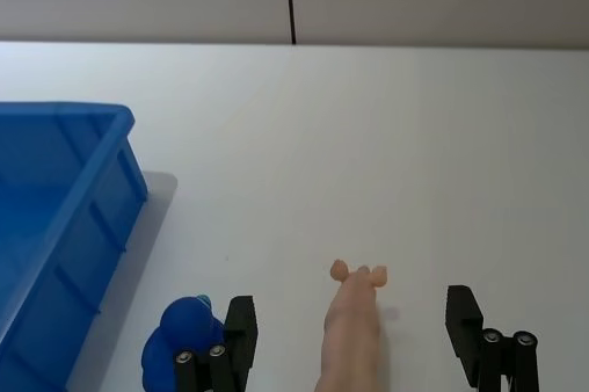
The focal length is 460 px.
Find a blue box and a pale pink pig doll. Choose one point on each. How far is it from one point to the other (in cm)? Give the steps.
Blue box: pixel (57, 188), depth ~ 34.8 cm
Pale pink pig doll: pixel (351, 351), depth ~ 22.1 cm
Gap across the image ~ 23.6 cm
Depth gap = 34.8 - 22.1 = 12.7 cm
Straight-line distance = sqrt(gap across the image**2 + depth gap**2) = sqrt(23.6**2 + 12.7**2) = 26.8 cm
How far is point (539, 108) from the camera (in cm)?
42.9
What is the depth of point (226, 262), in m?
0.307
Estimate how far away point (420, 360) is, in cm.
26.1
